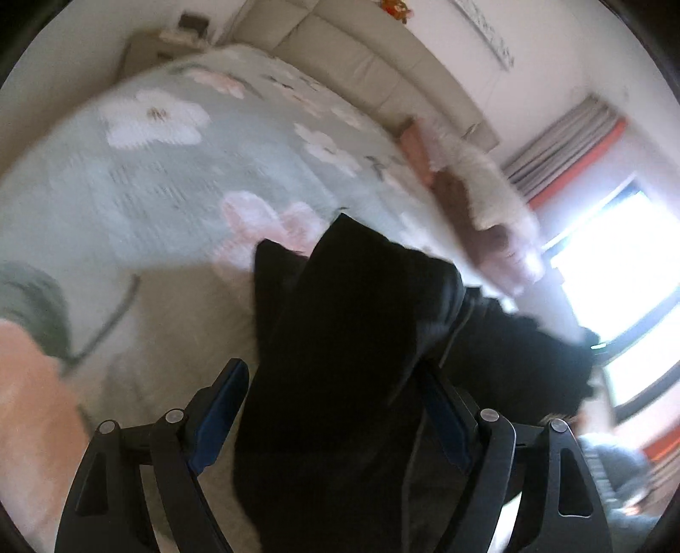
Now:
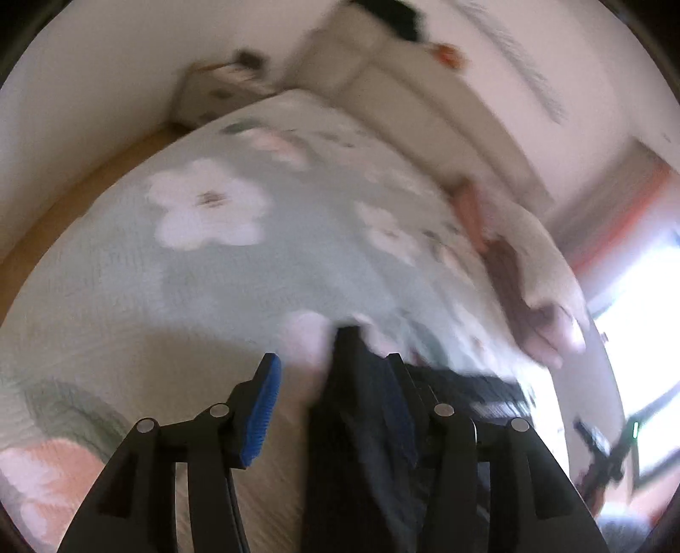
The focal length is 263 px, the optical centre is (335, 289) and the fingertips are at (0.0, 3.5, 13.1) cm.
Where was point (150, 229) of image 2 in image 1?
[99, 136]
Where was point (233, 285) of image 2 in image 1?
[174, 170]
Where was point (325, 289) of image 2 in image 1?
[263, 179]
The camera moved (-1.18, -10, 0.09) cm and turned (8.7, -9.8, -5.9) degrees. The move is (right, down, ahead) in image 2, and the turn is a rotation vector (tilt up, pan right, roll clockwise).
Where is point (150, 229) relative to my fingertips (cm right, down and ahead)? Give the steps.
Same point in image 1: (99, 136)
Lens distortion: too large to triangulate
Depth by eye ≈ 22.6 cm
Right of the camera ≈ -19.9 cm
Down from the camera ≈ -6.4 cm
From the fingertips = (right, down, depth) - fingertips = (-19.9, -6.4, 22.6) - (0.0, 3.5, 13.1) = (-19.9, -9.9, 9.5) cm
Between the fingers? no
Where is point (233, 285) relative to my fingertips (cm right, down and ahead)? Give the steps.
Same point in image 1: (174, 170)
Lens distortion: too large to triangulate
Depth by eye ≈ 25.9 cm
Right of the camera ≈ -10.6 cm
Down from the camera ≈ -0.4 cm
From the fingertips = (right, down, depth) - fingertips = (-10.6, -0.4, 25.9) - (0.0, 3.5, 13.1) = (-10.6, -3.9, 12.8) cm
Between the fingers? no
